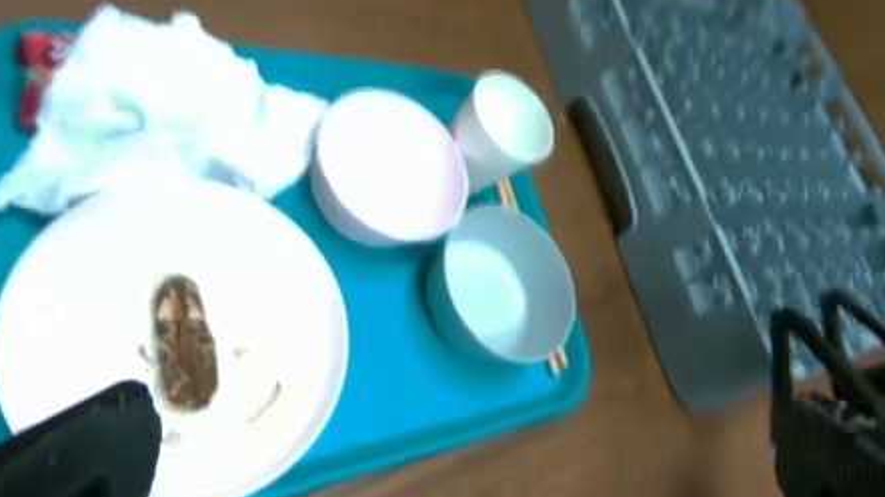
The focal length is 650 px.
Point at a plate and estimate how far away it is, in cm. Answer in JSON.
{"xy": [199, 231], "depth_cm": 39.1}
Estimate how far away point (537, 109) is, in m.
0.522
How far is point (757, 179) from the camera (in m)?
0.730
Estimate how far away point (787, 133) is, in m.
0.841
